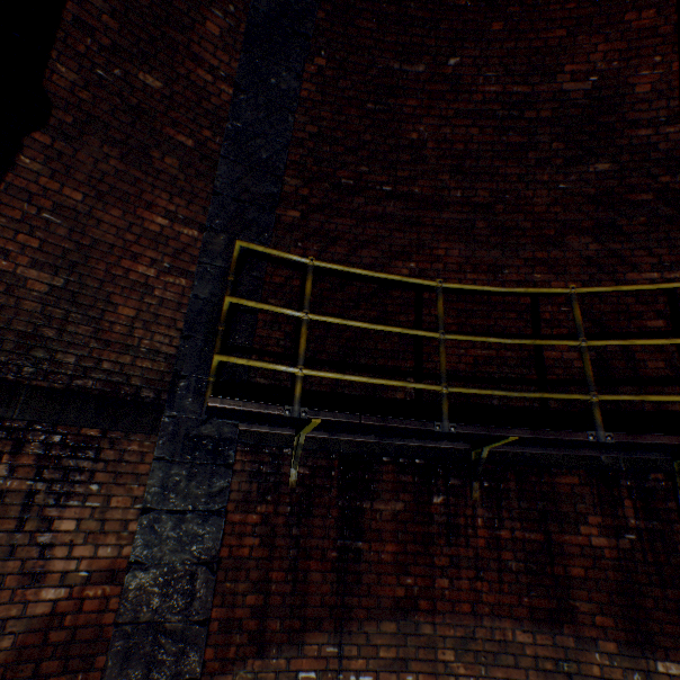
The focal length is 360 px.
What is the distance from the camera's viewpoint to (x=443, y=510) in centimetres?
363

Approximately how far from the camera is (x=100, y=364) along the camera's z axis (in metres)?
3.18

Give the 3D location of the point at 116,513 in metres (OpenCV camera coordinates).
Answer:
(-1.86, 1.45, 2.93)

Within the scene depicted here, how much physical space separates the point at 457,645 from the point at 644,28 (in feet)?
21.6

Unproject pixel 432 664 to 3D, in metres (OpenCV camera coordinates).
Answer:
(0.82, 2.88, 3.15)

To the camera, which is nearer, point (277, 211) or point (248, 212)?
point (248, 212)

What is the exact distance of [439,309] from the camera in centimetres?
316

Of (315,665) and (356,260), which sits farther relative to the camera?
(356,260)

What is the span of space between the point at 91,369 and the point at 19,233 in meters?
1.30

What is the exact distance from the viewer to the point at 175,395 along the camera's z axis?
3.23 metres

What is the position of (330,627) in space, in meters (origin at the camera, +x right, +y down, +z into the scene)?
(-0.09, 2.57, 3.16)

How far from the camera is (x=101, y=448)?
3.02 m

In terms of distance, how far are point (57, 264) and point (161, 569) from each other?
2.76 meters

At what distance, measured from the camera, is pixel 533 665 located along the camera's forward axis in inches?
124

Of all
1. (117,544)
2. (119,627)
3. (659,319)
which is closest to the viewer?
(119,627)

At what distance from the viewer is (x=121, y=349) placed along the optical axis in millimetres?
3290

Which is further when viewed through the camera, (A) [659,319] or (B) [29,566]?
(A) [659,319]

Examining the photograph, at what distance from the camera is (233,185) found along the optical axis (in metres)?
3.79

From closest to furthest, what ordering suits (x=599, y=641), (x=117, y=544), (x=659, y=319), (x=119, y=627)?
1. (x=119, y=627)
2. (x=117, y=544)
3. (x=599, y=641)
4. (x=659, y=319)

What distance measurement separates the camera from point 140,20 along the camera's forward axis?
3.52 meters

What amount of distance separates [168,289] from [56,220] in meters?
1.07

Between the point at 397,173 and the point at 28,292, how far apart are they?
397 centimetres

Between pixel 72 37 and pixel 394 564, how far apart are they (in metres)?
5.70
